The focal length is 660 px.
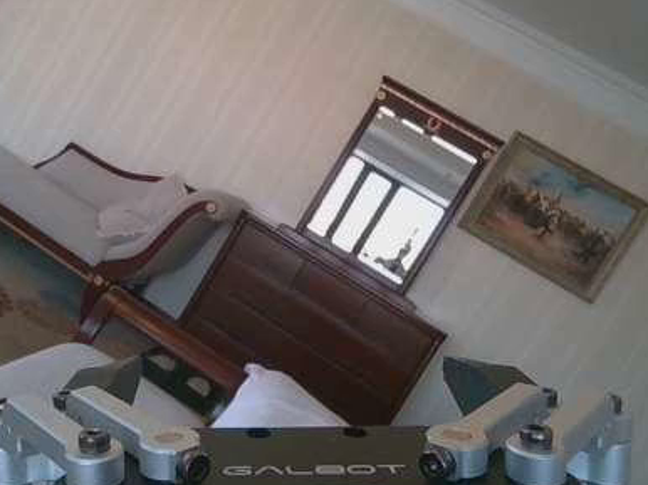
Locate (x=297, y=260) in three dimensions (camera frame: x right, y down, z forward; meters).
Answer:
(-0.131, 0.089, 3.271)

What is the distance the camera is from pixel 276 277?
3.276 m

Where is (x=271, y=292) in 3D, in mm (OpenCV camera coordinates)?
(-264, 247, 3278)

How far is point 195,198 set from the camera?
302.5 cm

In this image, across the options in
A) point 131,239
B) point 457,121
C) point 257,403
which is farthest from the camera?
point 457,121

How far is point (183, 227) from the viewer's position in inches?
121.22

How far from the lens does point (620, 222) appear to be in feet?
11.965

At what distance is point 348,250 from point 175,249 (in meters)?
0.975

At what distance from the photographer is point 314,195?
3717 millimetres

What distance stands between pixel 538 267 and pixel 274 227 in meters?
1.453

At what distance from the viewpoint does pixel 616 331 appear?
11.993 feet

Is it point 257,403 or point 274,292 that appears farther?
point 274,292

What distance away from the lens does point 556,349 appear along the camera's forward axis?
3.673m

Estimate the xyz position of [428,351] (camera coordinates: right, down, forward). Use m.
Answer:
(0.494, 0.518, 3.242)

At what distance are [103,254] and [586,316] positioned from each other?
8.287ft

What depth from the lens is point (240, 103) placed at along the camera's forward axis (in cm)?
376.2

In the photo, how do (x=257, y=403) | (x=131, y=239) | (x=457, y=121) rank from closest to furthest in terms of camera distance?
1. (x=257, y=403)
2. (x=131, y=239)
3. (x=457, y=121)

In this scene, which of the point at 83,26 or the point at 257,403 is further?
the point at 83,26

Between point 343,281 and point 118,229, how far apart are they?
113.9cm

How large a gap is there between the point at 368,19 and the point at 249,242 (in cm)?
146.7

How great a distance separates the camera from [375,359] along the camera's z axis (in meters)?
3.257

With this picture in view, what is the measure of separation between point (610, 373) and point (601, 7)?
1.866m
